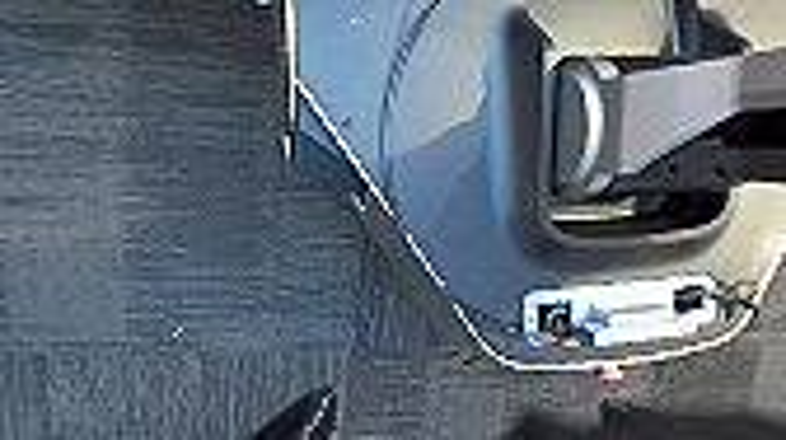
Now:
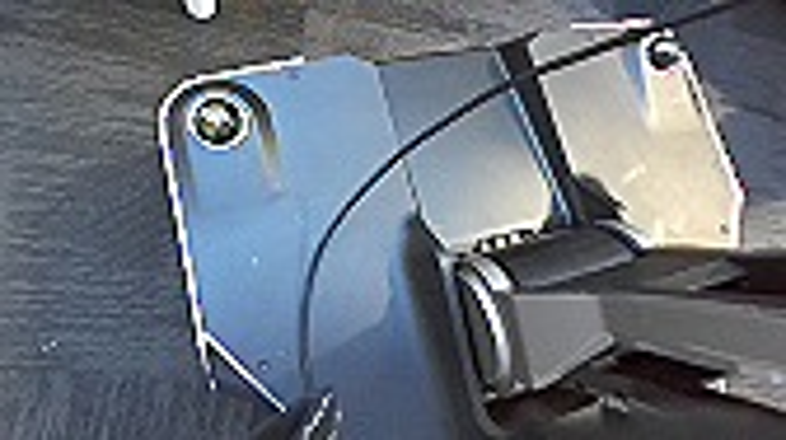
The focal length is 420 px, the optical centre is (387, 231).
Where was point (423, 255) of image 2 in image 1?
[526, 47]
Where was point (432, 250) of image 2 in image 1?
[538, 42]
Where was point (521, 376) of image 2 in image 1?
[606, 166]
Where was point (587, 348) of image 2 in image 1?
[703, 118]
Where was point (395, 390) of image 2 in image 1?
[465, 179]
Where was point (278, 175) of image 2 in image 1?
out of view
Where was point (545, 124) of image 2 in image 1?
out of view
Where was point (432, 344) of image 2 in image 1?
[513, 141]
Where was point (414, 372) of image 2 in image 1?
[487, 166]
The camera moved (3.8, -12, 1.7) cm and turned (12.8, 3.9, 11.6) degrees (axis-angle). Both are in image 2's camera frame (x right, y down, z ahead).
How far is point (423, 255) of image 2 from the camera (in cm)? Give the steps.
Match in image 1: (526, 47)
Lens distortion: small
Without the rotation = (526, 47) rotated by (-12.8, -3.9, -11.6) degrees = (459, 133)
Disparity in y = 133 - 255 = -122 px
Pixels from centre = 133 - 231 = -98 px
Depth = (focal length * move down - pixels from centre * move ahead) / disparity = (420 * (-12) - (-98) * 1.7) / (-122) = (-5040 - (-166.6)) / (-122) = -4873.4 / (-122) = 39.9 cm
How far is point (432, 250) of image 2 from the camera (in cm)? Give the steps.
Match in image 1: (538, 42)
Lens distortion: small
Without the rotation = (538, 42) rotated by (-12.8, -3.9, -11.6) degrees = (469, 127)
Disparity in y = 127 - 250 = -123 px
Pixels from centre = 127 - 231 = -104 px
Depth = (focal length * move down - pixels from centre * move ahead) / disparity = (420 * (-12) - (-104) * 1.7) / (-123) = (-5040 - (-176.8)) / (-123) = -4863.2 / (-123) = 39.5 cm
